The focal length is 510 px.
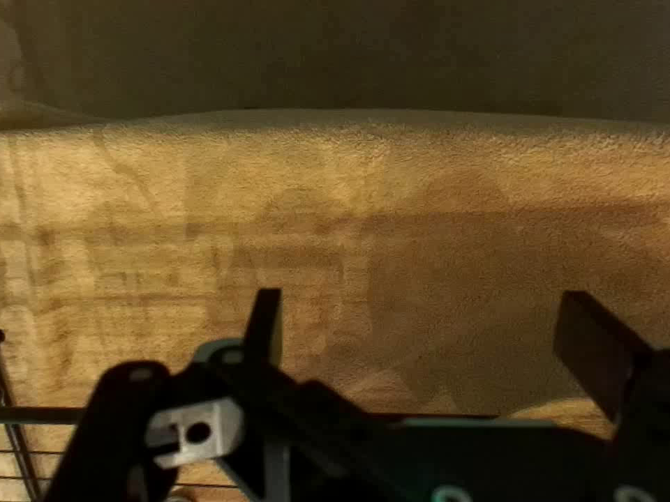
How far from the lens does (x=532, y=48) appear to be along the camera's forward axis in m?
1.076

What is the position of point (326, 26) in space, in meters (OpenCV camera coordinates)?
(-0.018, -0.492, 1.120)

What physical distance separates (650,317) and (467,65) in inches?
30.41

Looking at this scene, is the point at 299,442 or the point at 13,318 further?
the point at 13,318

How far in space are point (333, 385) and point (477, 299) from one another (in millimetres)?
172

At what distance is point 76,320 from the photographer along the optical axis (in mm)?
559

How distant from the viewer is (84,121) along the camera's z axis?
0.511 meters

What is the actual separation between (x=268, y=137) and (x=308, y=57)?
2.475 feet

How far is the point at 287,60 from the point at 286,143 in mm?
769

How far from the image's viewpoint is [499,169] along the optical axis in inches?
17.82

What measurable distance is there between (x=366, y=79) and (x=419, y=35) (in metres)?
0.143

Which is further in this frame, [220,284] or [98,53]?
[98,53]

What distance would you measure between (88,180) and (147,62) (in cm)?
83.2

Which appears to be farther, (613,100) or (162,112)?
(162,112)

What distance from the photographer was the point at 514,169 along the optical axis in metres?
0.452

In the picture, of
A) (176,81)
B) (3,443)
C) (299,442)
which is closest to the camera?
(299,442)

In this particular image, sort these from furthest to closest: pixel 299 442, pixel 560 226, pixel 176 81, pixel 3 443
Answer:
pixel 176 81
pixel 3 443
pixel 560 226
pixel 299 442

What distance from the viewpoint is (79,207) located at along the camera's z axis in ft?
1.673

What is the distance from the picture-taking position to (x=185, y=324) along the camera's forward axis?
0.545 meters

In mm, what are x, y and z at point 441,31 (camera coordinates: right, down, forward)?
(223, -463, 1088)

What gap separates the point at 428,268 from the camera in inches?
19.31

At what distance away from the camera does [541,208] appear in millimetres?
460

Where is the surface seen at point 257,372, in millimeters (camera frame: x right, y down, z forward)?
(-17, 26, 109)
